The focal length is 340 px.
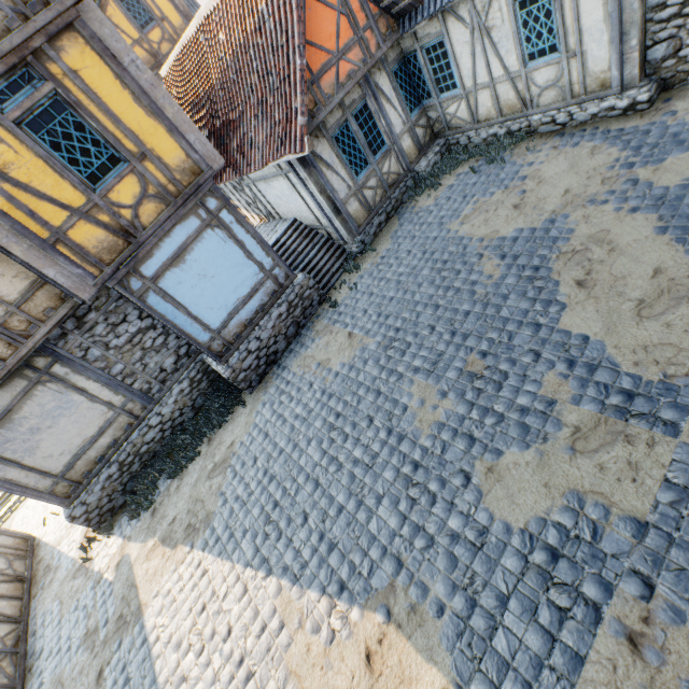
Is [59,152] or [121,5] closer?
[59,152]

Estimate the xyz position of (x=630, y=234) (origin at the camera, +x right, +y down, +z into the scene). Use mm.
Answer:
(4742, -1831, 5715)

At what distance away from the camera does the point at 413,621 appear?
4227 millimetres

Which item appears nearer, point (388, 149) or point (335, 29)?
point (335, 29)

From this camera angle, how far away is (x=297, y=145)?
23.3ft

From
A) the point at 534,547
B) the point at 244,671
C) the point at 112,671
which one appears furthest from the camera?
the point at 112,671

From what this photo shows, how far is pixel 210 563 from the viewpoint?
6.44 m

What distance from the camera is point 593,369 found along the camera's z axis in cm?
480

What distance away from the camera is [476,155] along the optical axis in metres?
9.66

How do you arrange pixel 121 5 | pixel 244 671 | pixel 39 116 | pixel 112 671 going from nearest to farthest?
pixel 244 671 → pixel 39 116 → pixel 112 671 → pixel 121 5

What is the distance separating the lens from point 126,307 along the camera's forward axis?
8.29 metres

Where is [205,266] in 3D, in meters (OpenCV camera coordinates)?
(-3.12, -1.75, 7.71)

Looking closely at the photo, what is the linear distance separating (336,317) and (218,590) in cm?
610

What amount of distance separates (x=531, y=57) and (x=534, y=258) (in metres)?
5.05

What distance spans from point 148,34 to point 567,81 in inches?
681

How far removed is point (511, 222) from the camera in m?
7.41

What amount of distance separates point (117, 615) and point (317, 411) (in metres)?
5.68

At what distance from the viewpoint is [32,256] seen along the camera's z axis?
5980 mm

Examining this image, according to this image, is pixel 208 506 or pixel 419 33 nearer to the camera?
pixel 208 506

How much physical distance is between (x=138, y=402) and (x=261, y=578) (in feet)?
18.5

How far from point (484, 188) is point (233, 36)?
23.0 feet

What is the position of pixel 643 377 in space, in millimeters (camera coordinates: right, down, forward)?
(3835, 421, 4422)

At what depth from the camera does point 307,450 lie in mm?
6773
